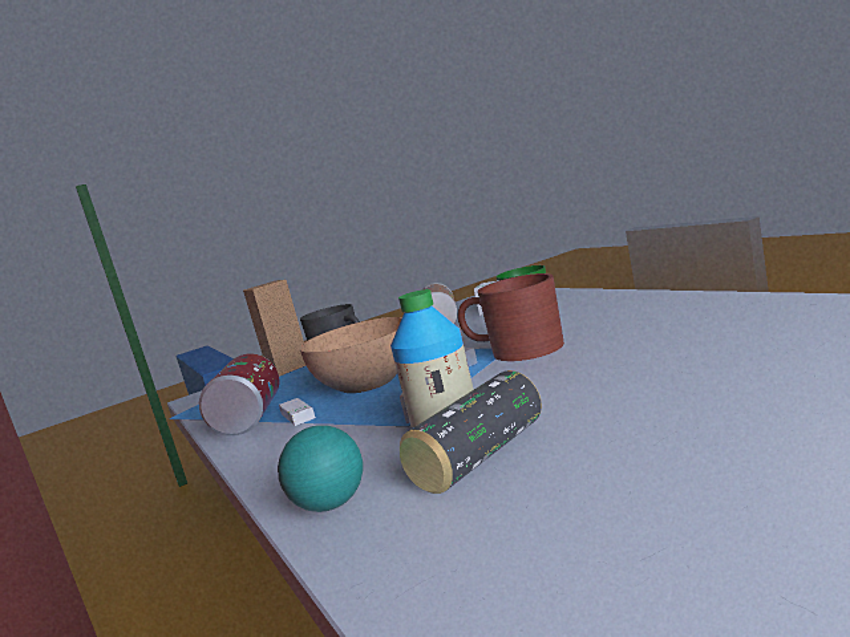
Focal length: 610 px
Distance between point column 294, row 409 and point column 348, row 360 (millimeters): 86
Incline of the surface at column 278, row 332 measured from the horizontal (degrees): 90
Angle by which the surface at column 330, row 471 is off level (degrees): 77
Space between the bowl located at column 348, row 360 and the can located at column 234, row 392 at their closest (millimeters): 44
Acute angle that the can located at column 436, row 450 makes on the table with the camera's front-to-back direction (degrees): 45
